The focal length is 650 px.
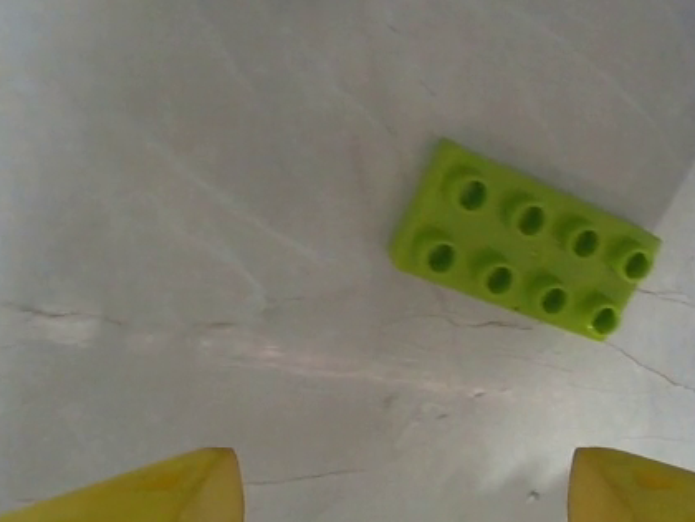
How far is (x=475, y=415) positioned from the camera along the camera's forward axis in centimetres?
18.2

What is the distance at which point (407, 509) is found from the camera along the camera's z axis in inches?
7.54

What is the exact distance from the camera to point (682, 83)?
153 mm

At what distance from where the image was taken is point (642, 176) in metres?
0.16

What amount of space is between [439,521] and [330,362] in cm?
6.7

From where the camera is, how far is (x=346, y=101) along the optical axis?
0.472ft

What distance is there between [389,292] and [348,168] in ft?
0.11

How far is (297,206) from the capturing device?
15.1 centimetres

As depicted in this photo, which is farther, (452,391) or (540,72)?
(452,391)

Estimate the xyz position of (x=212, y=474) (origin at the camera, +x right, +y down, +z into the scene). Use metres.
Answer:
(-0.017, 0.027, 0.083)

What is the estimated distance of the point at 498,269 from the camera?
0.15 meters

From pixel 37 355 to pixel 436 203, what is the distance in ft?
0.32

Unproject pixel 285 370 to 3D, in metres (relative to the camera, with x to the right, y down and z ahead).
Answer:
(-0.015, 0.028, 0.168)

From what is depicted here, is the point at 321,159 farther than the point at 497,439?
No

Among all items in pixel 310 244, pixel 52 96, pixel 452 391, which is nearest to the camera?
pixel 52 96

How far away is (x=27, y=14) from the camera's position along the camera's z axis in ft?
0.42

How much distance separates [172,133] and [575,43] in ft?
0.31
